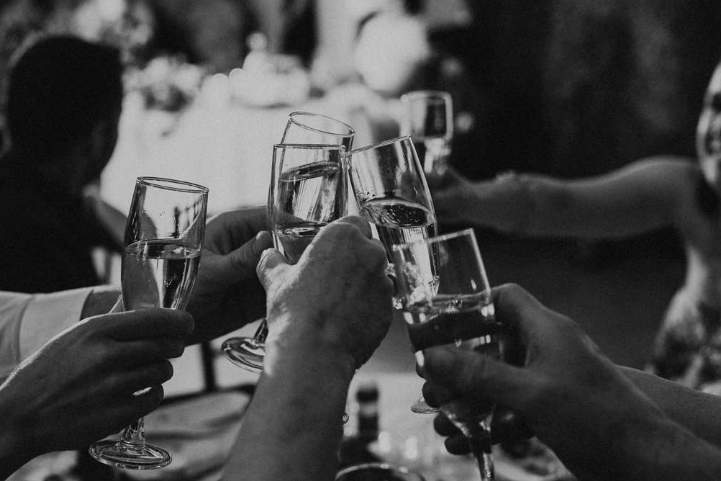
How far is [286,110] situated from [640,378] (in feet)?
12.3

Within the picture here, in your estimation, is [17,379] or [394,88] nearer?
[17,379]

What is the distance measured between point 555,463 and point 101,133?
1388 mm

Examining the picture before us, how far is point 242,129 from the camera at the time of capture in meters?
4.52

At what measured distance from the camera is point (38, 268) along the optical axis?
2024mm

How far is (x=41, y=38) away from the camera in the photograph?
220 centimetres

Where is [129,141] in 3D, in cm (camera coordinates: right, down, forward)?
(-129, -55, 487)

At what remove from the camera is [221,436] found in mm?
1516

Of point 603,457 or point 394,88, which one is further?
point 394,88

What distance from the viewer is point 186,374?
378 cm

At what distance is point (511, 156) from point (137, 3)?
23.1ft

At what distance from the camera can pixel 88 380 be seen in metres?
0.89

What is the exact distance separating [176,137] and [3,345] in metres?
3.40

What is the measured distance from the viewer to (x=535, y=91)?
5.94 metres

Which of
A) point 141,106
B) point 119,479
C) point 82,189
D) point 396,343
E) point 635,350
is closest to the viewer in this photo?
point 119,479

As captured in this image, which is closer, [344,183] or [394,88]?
[344,183]

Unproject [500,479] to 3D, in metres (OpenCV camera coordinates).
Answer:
(0.21, 0.37, 1.37)

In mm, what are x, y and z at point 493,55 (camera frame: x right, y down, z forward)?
(940, -1308, 6207)

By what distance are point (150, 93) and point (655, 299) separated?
2923 millimetres

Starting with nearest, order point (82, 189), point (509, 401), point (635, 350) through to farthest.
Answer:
point (509, 401), point (82, 189), point (635, 350)

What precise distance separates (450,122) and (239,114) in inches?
120

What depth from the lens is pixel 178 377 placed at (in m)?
3.74

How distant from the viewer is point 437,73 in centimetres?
522
